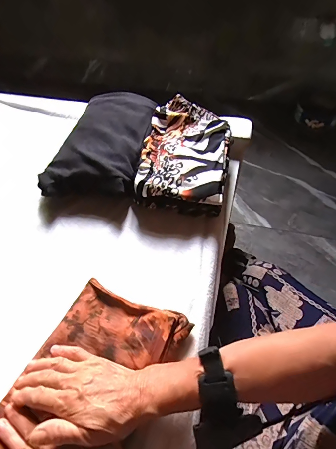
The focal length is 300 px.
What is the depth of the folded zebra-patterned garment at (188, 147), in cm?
58.4
